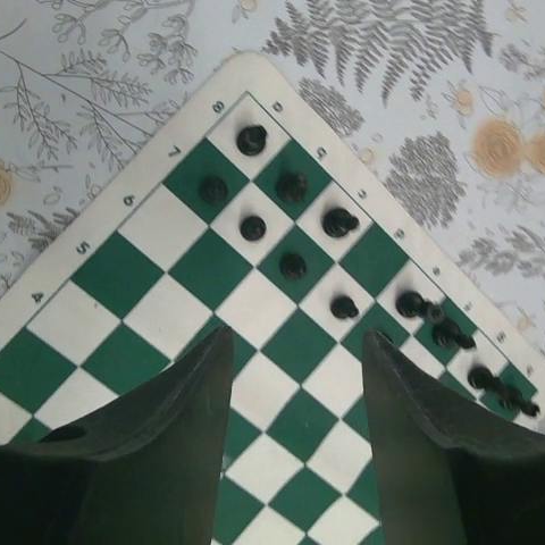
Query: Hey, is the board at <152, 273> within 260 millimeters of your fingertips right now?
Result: Yes.
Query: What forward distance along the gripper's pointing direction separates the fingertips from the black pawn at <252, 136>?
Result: 166 millimeters.
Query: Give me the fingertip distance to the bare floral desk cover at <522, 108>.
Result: 281 millimeters.
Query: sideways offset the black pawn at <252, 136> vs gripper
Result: 30 millimeters to the left.
